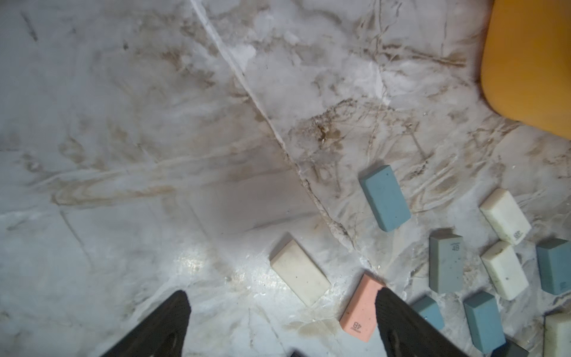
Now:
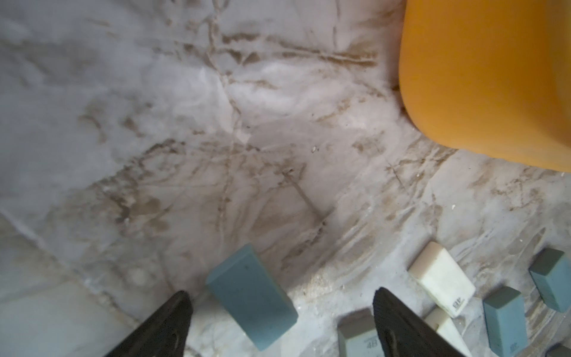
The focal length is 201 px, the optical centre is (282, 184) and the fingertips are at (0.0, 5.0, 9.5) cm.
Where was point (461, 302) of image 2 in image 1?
[520, 234]
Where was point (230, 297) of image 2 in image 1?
[376, 191]
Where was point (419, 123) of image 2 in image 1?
[494, 103]
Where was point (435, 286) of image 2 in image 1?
[501, 217]
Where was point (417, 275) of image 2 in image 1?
[487, 207]
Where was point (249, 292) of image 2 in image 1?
[386, 190]
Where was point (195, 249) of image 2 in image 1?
[353, 163]
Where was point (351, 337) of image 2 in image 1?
[442, 239]
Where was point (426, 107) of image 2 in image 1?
[501, 91]
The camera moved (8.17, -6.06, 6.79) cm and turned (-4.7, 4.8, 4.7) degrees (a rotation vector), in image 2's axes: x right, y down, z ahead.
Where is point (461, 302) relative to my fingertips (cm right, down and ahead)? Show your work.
Match in image 1: (520, 234)
Lens distortion: small
With the camera's turn undone = (520, 234) rotated by (4.7, -4.8, -4.7) degrees = (483, 196)
Parallax in y = 196 − 302 = -106 px
Pixels from centre = 196 − 184 = 12 px
Depth = (focal length × move down − pixels from centre × move ahead) / parallax = (201 × (-6.06) − 12 × 6.79) / (-106) = (-1218.06 − 81.48) / (-106) = -1299.54 / (-106) = 12.3 cm
Right of the camera ≈ 11.0 cm
Down from the camera ≈ 6.7 cm
From the fingertips = (right, down, depth) − fingertips = (11.0, 6.7, 12.3) − (0.0, 5.0, 9.5) = (11.0, 1.7, 2.8) cm
If I closed now, would that point be between the fingertips? no
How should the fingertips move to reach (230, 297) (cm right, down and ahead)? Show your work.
Match in image 1: (376, 191)
Lens distortion: small
With the camera's turn undone = (376, 191) rotated by (4.7, -4.8, -4.7) degrees = (356, 168)
Parallax in y = 168 − 297 = -129 px
Pixels from centre = 168 − 184 = -16 px
Depth = (focal length × move down − pixels from centre × move ahead) / parallax = (201 × (-6.06) − (-16) × 6.79) / (-129) = (-1218.06 − (-108.64)) / (-129) = -1109.42 / (-129) = 8.6 cm
Right of the camera ≈ -2.2 cm
Down from the camera ≈ 4.5 cm
From the fingertips = (right, down, depth) − fingertips = (-2.2, 4.5, 8.6) − (0.0, 5.0, 9.5) = (-2.2, -0.5, -0.9) cm
If I closed now, would that point be between the fingertips? maybe
